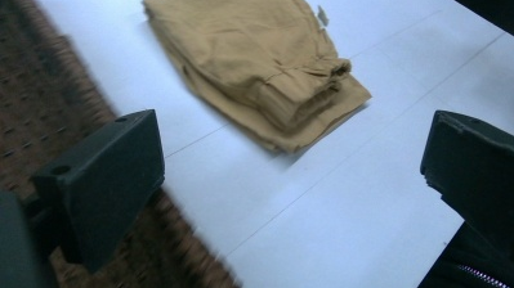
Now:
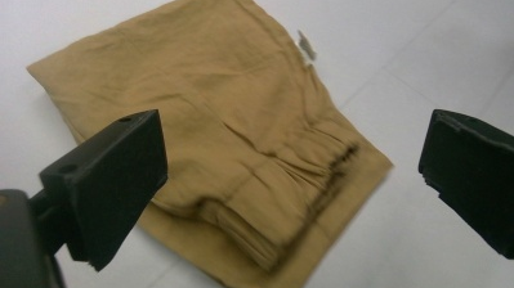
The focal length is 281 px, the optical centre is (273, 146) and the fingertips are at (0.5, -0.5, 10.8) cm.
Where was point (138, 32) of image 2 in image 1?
out of view
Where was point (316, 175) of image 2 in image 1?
[322, 75]
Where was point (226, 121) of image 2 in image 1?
[265, 50]
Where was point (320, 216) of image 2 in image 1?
[319, 114]
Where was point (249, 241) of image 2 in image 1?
[277, 104]
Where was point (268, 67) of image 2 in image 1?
[295, 25]
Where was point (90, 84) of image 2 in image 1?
[181, 15]
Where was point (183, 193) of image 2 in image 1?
[240, 76]
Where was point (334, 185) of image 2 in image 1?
[330, 96]
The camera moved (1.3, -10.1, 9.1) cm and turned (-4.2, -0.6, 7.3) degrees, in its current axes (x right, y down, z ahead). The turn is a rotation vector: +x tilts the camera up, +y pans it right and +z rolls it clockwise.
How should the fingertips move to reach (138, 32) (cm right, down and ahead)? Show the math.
Same point in image 1: out of view, so can't triangulate
Estimated depth ≈ 21.7 cm
Right of the camera = (x − centre x) × depth / focal length = (138 − 273) × 21.7 / 281 = -10.4 cm
Down from the camera = (y − centre y) × depth / focal length = (32 − 146) × 21.7 / 281 = -8.8 cm
From the fingertips = (right, down, depth) − fingertips = (-10.4, -8.8, 21.7) − (0.5, -0.5, 10.8) = (-10.9, -8.3, 10.9) cm
Is that point where the fingertips would close? no
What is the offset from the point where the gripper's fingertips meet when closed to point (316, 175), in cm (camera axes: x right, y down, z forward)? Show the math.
Same point in image 1: (322, 75)
Lens distortion: small
With the camera's turn undone = (322, 75) rotated by (4.2, 0.6, -7.3) degrees = (315, 46)
Disparity in y = 46 − 175 = -129 px
Pixels from centre = 46 − 146 = -100 px
Depth = (focal length × move down − pixels from centre × move ahead) / disparity = (281 × (-10.1) − (-100) × 9.1) / (-129) = (-2838.1 − (-910)) / (-129) = -1928.1 / (-129) = 14.9 cm
Right of the camera = (x − centre x) × depth / focal length = (316 − 273) × 14.9 / 281 = 2.3 cm
Down from the camera = (y − centre y) × depth / focal length = (175 − 146) × 14.9 / 281 = 1.5 cm
From the fingertips = (right, down, depth) − fingertips = (2.3, 1.5, 14.9) − (0.5, -0.5, 10.8) = (1.8, 2.0, 4.1) cm
Is that point where the fingertips would close? no
